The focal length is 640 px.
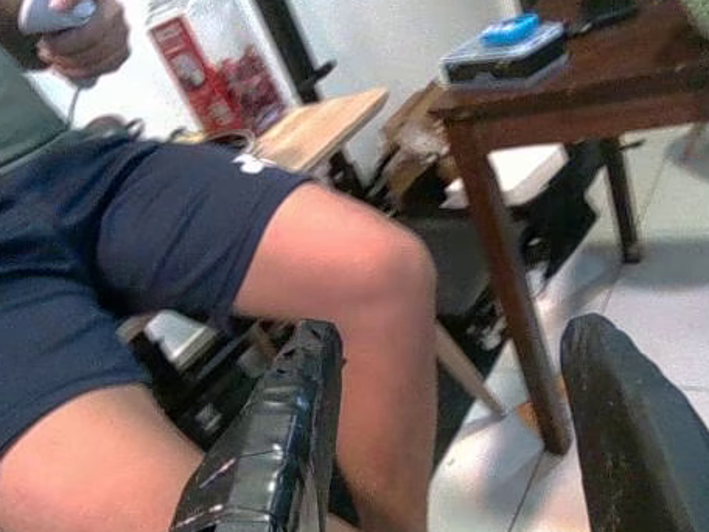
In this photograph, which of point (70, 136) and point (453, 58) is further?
point (453, 58)

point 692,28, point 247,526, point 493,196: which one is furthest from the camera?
point 493,196

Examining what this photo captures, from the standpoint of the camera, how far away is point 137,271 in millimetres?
576

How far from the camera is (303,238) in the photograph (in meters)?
0.56

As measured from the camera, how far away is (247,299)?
1.917 feet

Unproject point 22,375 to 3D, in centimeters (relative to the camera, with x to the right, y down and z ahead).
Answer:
(-22.2, 7.3, 43.2)

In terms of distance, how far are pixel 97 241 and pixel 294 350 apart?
53.2 centimetres

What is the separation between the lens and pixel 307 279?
56.1cm

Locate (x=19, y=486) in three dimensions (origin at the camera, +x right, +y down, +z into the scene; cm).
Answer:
(-20.2, 13.3, 38.8)

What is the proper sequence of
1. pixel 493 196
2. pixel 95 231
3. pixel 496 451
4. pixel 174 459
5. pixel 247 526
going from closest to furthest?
pixel 247 526 → pixel 174 459 → pixel 95 231 → pixel 493 196 → pixel 496 451

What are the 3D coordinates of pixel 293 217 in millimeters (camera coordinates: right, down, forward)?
(-54, -44, 569)

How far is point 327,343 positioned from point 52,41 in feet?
1.82

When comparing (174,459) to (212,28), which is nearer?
(174,459)

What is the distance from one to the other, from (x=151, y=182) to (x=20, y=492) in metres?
0.30

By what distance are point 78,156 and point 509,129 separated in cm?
50.0

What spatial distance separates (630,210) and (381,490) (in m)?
1.00

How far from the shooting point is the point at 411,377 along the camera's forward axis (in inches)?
22.91

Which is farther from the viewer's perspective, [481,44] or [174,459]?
[481,44]

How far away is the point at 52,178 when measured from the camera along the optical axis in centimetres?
57.8

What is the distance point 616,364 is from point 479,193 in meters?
0.81

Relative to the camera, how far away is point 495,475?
1.14 meters

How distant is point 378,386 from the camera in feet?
1.90

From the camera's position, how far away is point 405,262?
1.833ft
